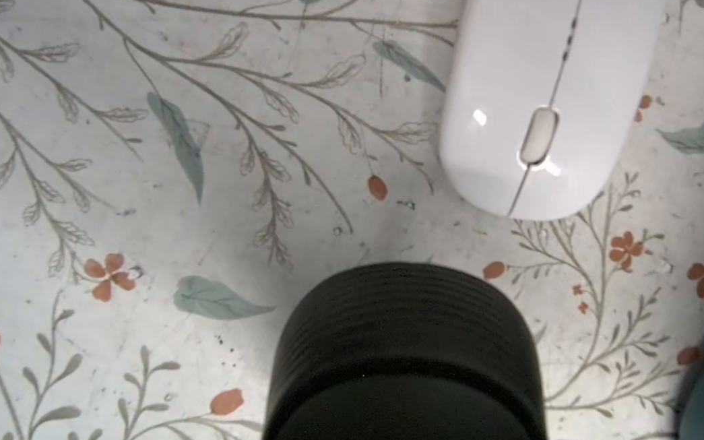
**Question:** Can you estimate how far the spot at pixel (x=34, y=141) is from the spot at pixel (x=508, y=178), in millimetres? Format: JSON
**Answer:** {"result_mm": 148}

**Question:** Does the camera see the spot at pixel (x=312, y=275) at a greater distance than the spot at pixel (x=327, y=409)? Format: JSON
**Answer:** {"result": true}

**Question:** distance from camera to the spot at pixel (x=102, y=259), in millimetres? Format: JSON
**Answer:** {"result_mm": 154}

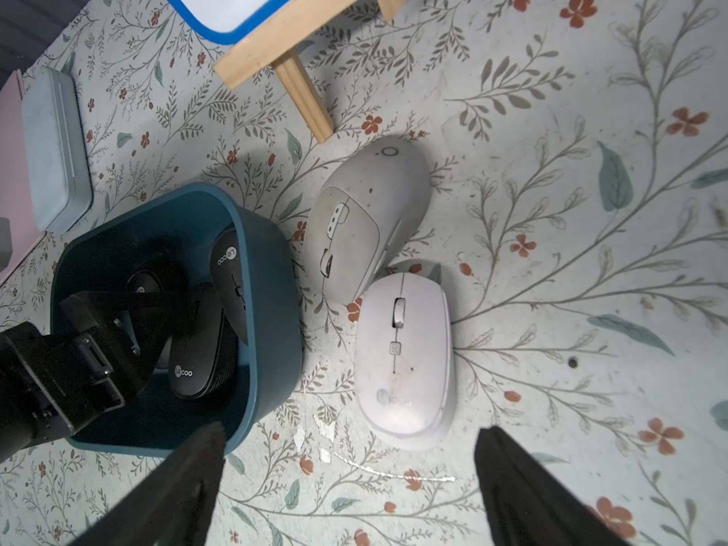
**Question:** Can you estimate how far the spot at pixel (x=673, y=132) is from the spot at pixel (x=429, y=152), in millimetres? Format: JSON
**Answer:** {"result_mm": 119}

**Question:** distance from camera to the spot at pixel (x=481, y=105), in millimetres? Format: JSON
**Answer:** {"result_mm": 191}

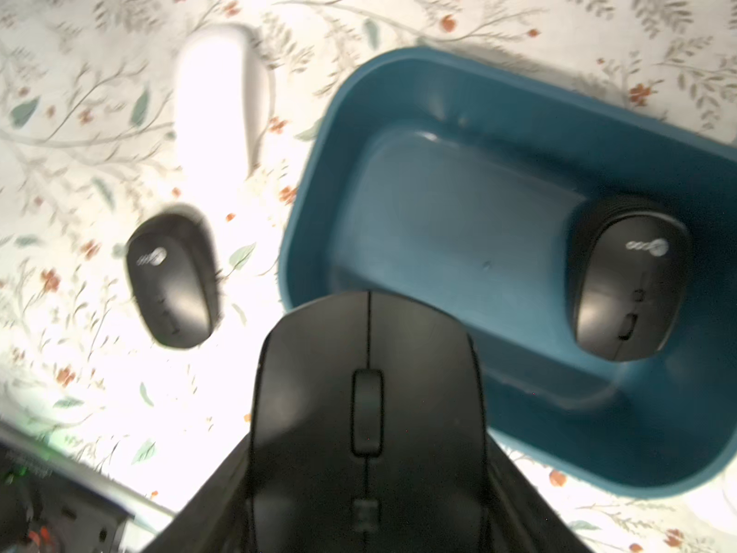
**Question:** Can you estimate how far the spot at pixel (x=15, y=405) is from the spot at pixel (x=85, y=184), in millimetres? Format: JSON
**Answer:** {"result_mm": 193}

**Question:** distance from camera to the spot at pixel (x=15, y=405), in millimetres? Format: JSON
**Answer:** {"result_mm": 275}

